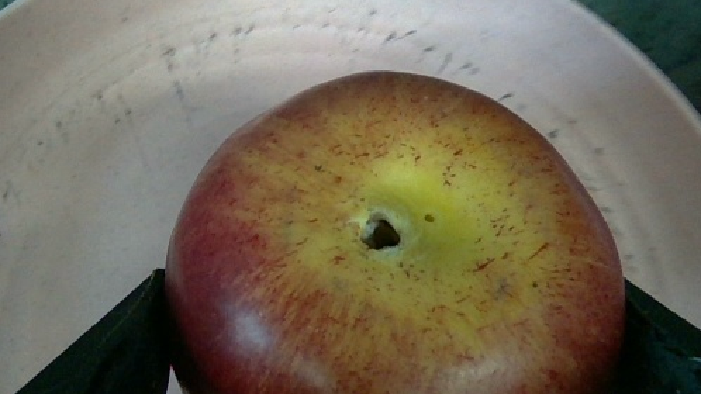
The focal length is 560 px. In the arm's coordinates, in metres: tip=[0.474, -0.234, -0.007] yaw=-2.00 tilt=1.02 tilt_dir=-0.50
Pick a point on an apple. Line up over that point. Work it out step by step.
Apple: pixel (393, 282)
Going straight down, the gripper lands at: (374, 292)
Error right in the picture ≈ -0.003 m
Error up in the picture ≈ -0.007 m
Picture right, in the arm's axes = (cos(yaw), sin(yaw)) = (cos(-2.00), sin(-2.00)) = (-0.416, -0.909)
Picture up, in the arm's axes = (-sin(yaw), cos(yaw)) = (0.909, -0.416)
Move = error right × picture right + error up × picture up = -0.003 × (-0.416, -0.909) + (-0.007) × (0.909, -0.416) = (-0.005, 0.006) m
New position = tip + move = (0.474, -0.234) + (-0.005, 0.006) = (0.469, -0.228) m
Distance to move = √((-0.005)² + 0.006²) = 0.008 m
Lined up to begin with (within 0.02 m)? 0.008 < 0.02, so yes
